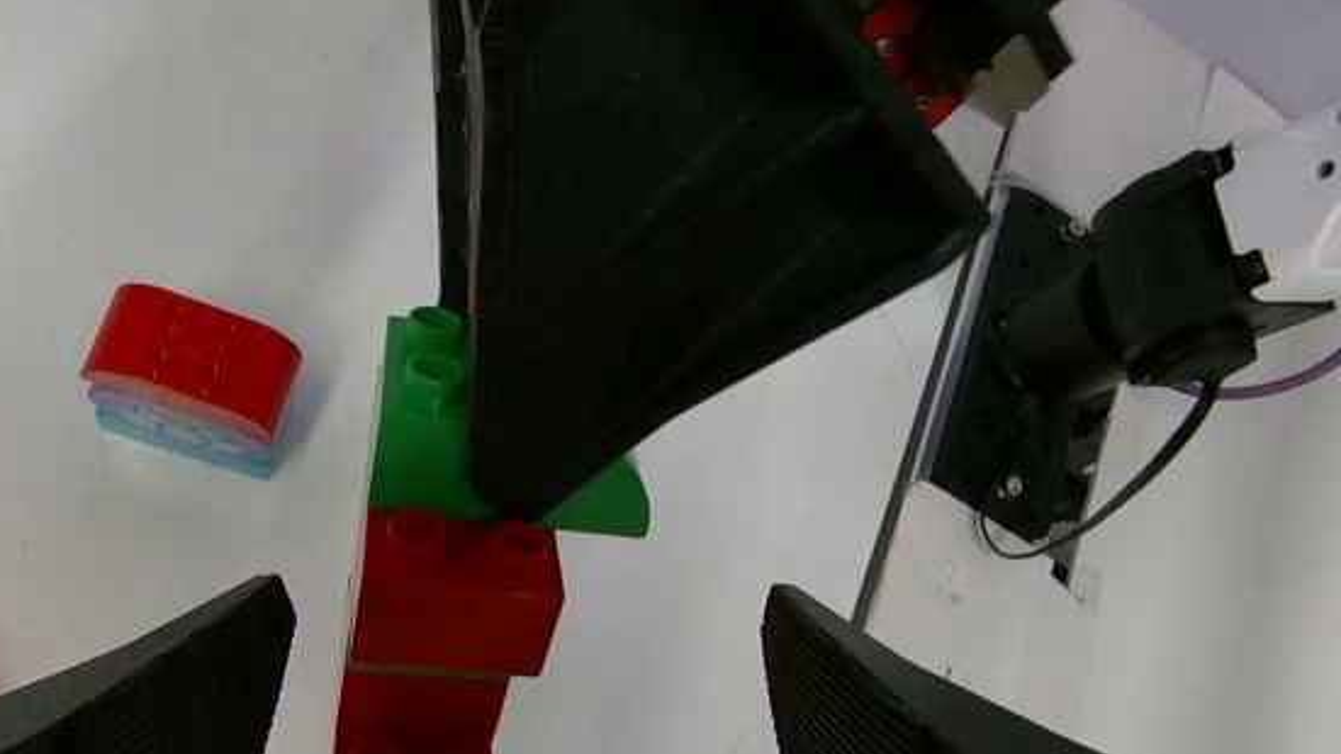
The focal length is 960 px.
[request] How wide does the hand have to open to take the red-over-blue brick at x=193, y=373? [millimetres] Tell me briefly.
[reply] For the red-over-blue brick at x=193, y=373, the width is 62 millimetres.
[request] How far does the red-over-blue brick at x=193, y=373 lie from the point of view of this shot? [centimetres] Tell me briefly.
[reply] In camera coordinates, the red-over-blue brick at x=193, y=373 has a depth of 29 centimetres.
